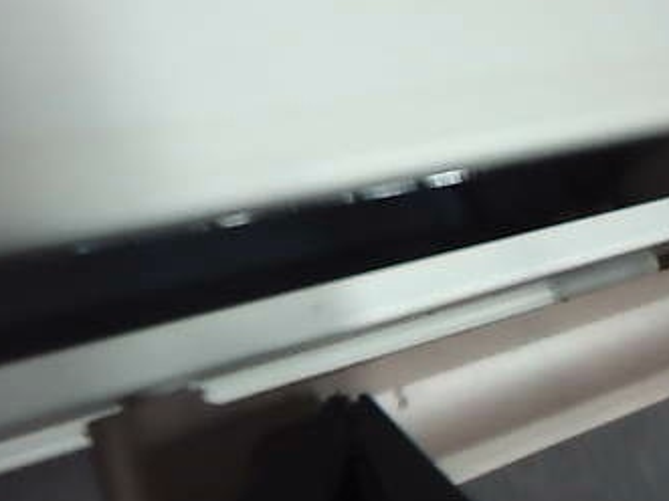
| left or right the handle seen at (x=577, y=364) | Right |
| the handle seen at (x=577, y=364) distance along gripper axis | 1 in |
